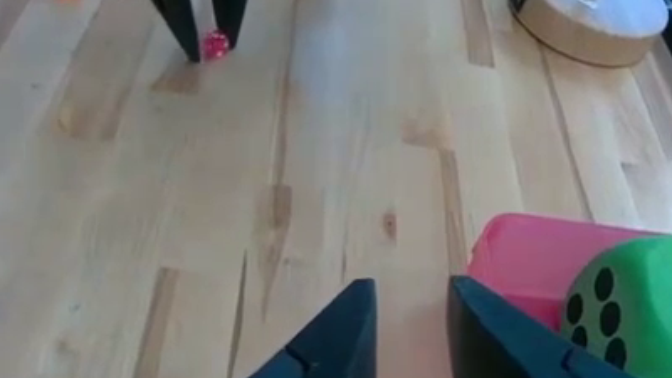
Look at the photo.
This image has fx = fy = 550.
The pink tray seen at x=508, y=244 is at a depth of 28.0 cm.
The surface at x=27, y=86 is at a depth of 35.7 cm.
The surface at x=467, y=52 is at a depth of 45.1 cm.
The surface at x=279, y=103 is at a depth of 38.3 cm.
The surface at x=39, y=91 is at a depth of 35.7 cm.
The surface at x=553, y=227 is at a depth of 26.9 cm.
